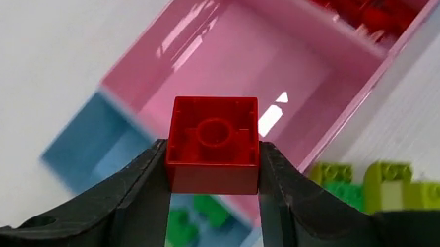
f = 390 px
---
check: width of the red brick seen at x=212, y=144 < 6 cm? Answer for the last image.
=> Yes
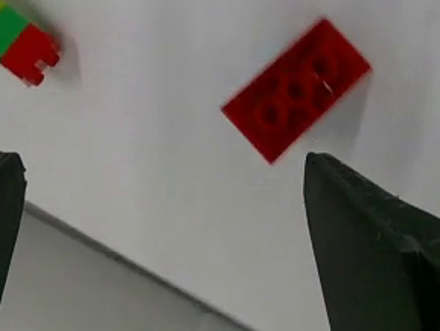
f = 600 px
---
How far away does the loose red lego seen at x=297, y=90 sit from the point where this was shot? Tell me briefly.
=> Close to 25.2 cm.
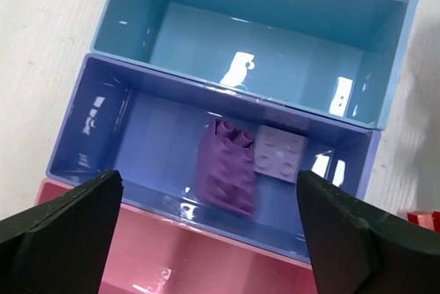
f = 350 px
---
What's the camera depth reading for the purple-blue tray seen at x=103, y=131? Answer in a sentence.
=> I'd estimate 23.5 cm.
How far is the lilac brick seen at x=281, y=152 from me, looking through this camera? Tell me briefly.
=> Approximately 23.3 cm.
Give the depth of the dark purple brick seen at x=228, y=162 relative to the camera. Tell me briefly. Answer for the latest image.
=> Maybe 22.4 cm.
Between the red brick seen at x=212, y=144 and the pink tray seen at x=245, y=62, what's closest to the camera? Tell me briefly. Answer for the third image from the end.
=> Looks like the red brick.
